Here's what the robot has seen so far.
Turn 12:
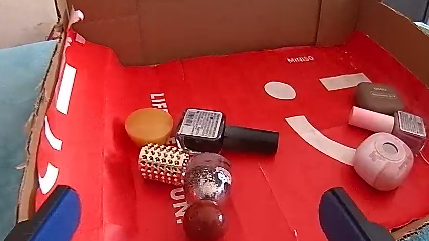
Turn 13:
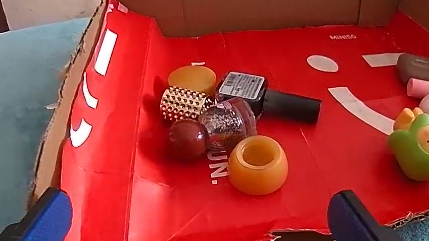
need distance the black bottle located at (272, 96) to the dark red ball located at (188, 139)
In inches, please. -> 2.8 in
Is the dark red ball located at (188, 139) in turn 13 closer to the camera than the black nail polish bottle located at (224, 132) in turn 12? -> Yes
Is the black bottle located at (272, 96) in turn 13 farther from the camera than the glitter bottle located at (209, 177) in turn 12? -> Yes
